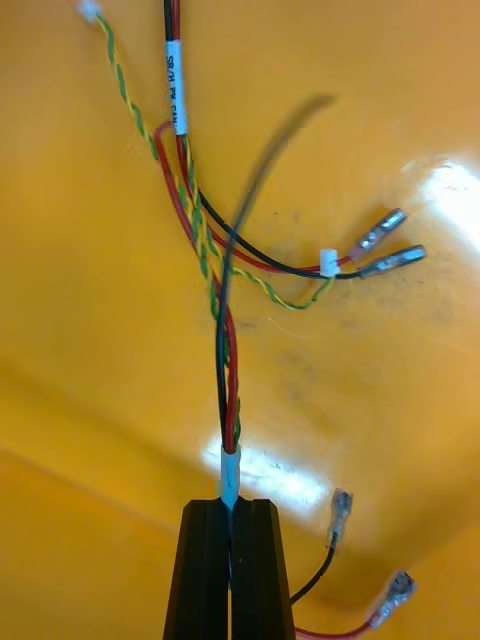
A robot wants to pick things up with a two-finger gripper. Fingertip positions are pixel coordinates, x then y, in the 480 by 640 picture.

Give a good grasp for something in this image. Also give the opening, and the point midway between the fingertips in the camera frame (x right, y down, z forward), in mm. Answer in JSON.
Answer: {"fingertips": [[193, 335], [260, 411]], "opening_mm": 43, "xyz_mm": [-1, 21, 151]}

